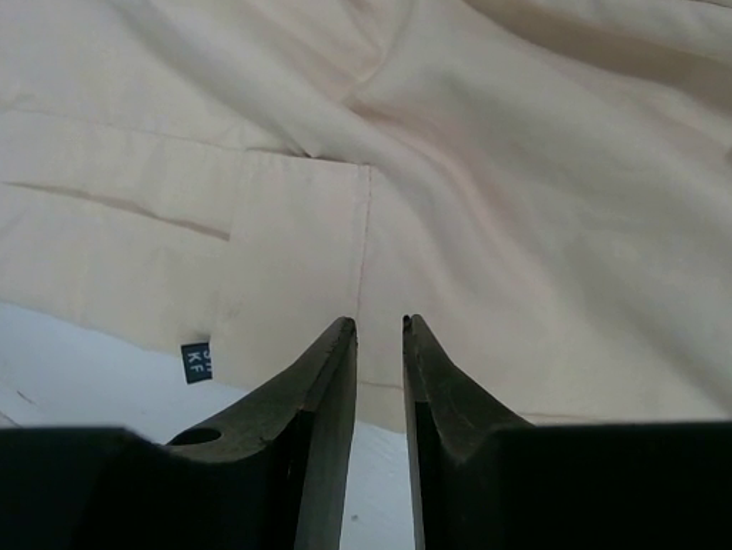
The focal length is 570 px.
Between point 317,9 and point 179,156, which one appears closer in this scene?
point 317,9

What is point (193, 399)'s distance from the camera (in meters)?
0.28

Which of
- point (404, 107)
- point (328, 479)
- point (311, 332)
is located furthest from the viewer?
point (311, 332)

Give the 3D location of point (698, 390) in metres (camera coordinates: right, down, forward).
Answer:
(0.130, 0.045, 0.213)

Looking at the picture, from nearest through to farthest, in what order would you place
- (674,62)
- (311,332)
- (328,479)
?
(328,479), (674,62), (311,332)

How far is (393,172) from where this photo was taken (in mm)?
224

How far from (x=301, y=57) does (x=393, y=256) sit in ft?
0.29

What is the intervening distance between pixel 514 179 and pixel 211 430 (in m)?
0.16

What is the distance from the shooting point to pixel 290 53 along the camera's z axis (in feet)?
0.70

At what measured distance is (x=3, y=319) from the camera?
31.2 cm

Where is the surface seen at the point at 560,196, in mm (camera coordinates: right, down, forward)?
(72, -29, 203)

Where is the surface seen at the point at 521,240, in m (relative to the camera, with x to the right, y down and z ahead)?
(0.062, -0.014, 0.221)

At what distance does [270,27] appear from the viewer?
0.21 m

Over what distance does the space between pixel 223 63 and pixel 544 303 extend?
157 millimetres

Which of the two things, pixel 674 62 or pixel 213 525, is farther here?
pixel 674 62

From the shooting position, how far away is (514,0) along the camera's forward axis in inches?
7.74

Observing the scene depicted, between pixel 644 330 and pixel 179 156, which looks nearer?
pixel 644 330

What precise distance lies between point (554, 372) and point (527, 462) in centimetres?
21.2

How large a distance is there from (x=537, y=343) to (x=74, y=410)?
0.788 feet

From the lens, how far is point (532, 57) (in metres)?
0.20

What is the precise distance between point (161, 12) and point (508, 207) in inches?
5.80

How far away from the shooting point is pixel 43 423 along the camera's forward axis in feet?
1.03

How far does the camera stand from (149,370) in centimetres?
29.0
